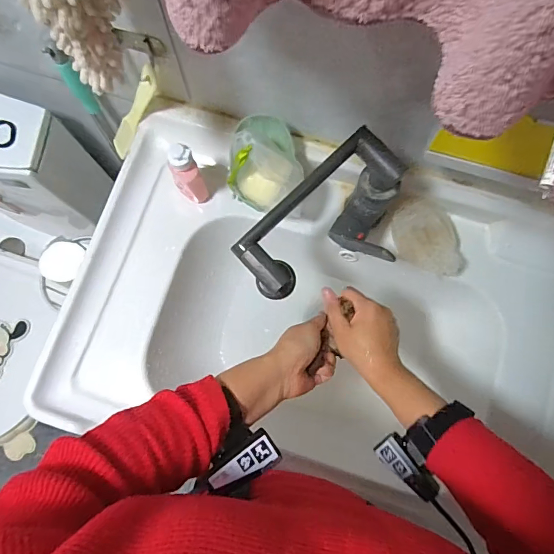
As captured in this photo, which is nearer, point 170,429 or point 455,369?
point 170,429

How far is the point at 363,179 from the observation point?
0.492 m

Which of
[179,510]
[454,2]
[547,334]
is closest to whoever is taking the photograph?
[454,2]

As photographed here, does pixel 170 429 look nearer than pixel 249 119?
Yes

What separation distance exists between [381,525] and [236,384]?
6.88 inches

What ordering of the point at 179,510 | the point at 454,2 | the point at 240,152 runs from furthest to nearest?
the point at 240,152 → the point at 179,510 → the point at 454,2

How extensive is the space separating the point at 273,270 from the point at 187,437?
0.187 m

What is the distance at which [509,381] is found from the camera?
0.549 metres

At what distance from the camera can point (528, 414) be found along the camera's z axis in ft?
1.767

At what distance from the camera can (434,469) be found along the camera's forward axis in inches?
14.60

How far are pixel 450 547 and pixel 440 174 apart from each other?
451 millimetres

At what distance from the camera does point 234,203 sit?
62.6cm

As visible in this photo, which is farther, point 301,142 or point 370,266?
point 370,266

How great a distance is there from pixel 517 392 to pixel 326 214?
359mm

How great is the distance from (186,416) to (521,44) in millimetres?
336

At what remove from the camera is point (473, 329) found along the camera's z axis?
0.581 meters

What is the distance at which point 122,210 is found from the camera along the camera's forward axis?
1.901 ft

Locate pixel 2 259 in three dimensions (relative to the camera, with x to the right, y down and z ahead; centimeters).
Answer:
(-68.6, -4.2, 99.8)

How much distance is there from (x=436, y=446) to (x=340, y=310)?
0.170 metres

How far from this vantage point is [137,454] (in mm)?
319

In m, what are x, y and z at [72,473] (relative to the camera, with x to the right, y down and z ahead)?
(-0.147, 0.141, 0.283)

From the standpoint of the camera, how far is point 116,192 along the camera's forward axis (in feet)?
1.902

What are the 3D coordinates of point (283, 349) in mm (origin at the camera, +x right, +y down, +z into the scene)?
(6, 78, 427)
